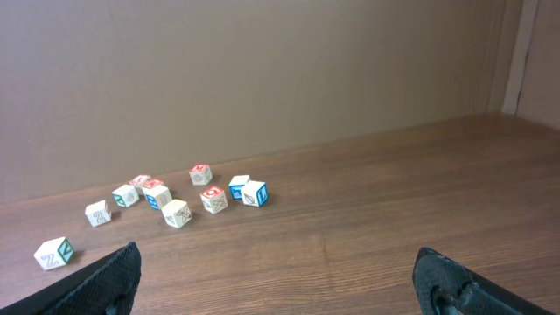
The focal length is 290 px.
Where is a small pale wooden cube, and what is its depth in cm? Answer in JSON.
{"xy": [53, 255], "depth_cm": 39.5}
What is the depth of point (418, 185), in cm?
43.1
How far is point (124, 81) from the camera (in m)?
0.551
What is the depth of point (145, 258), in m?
0.389
